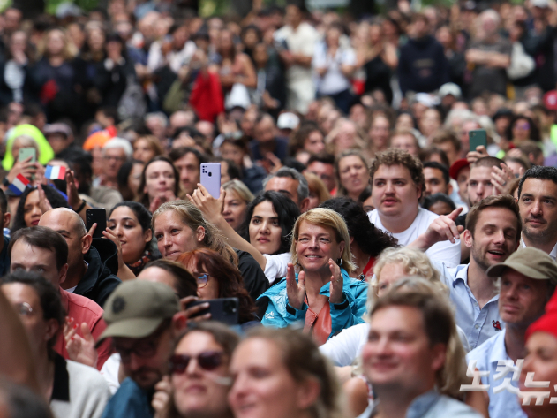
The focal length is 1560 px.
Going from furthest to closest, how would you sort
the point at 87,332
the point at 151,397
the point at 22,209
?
the point at 22,209 → the point at 87,332 → the point at 151,397

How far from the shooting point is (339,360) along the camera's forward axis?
8819 millimetres

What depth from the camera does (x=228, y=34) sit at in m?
27.3

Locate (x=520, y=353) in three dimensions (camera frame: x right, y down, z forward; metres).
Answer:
(1.26, 0.75, 8.12)

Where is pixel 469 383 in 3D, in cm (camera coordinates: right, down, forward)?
(88, 80, 720)

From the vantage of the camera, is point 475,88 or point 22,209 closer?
point 22,209

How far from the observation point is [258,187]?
789 inches

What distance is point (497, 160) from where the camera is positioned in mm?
14150

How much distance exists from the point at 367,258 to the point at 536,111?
11.2 m

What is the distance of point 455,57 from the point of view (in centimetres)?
2986

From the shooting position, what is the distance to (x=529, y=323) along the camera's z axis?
26.4ft

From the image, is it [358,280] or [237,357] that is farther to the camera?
[358,280]

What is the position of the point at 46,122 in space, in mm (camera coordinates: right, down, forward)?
(-3924, -1462, 26419)

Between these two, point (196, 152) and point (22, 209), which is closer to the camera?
point (22, 209)

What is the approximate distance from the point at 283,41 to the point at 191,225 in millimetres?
19340

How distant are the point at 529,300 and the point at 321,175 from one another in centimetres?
1039

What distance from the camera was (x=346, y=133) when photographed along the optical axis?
21185 millimetres

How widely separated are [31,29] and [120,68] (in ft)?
11.6

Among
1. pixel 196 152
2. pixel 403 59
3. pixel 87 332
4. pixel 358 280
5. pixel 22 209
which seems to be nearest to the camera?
pixel 87 332

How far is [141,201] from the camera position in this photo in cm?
1655

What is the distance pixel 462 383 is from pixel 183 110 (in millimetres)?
20384

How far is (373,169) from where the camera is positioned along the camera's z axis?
46.6ft

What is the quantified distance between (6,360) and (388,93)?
24.4 metres
